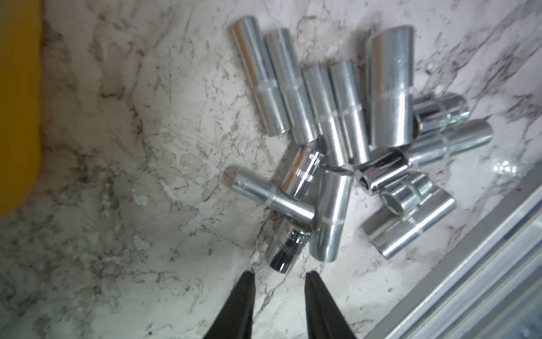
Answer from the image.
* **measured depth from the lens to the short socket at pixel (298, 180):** 9.1 cm.
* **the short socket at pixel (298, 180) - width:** 1.2 cm.
